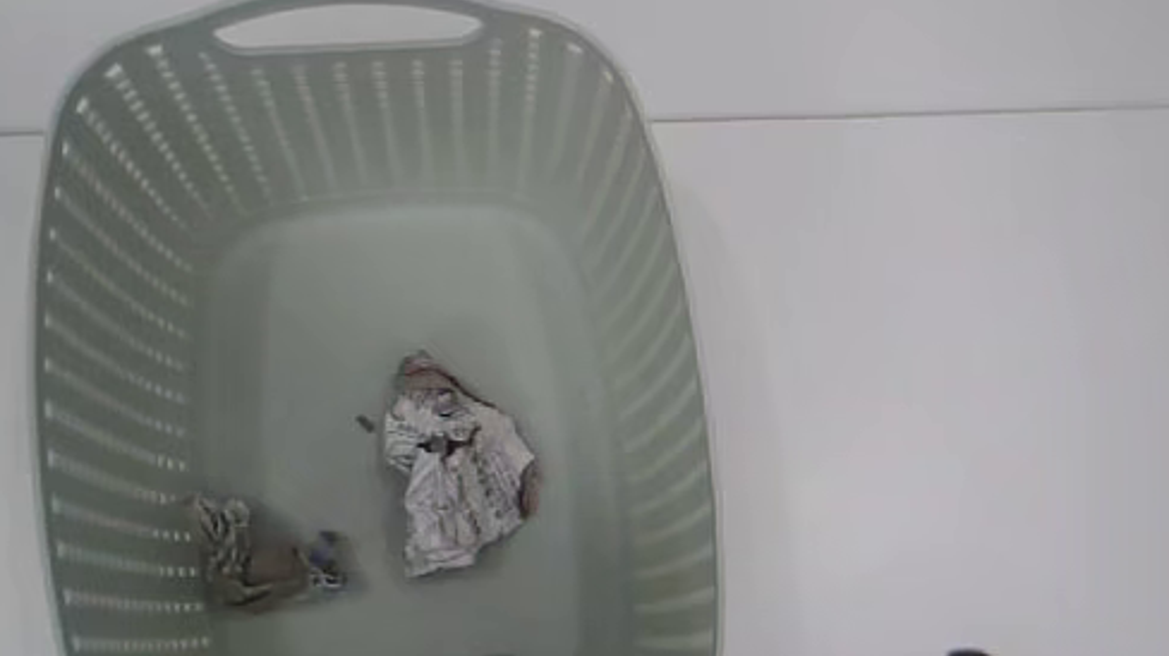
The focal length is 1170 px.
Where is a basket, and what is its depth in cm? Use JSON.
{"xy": [276, 219], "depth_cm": 38.4}
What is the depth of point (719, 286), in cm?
41.8
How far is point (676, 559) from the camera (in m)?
0.33
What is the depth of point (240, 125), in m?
0.34
